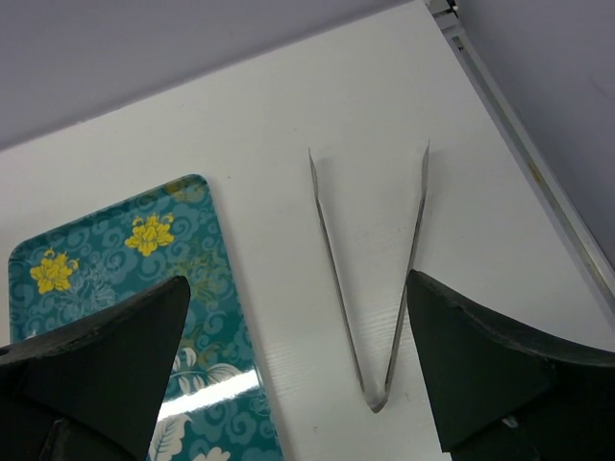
Of the surface at (3, 150) and the surface at (240, 193), the one with the larger depth is the surface at (3, 150).
Of the surface at (423, 41) and the surface at (392, 394), the one nearer the lens is the surface at (392, 394).
The direct distance between the tray at (105, 278) and the surface at (473, 348) works out to 445 mm.
The camera sees the tray at (105, 278) at a depth of 438 mm.
The camera sees the surface at (473, 348) at a depth of 89 mm.
The distance separating the surface at (423, 41) and the surface at (3, 150) is roughly 600 mm.
The depth at the surface at (322, 405) is 357 mm.
The surface at (24, 255) is at a depth of 466 mm.
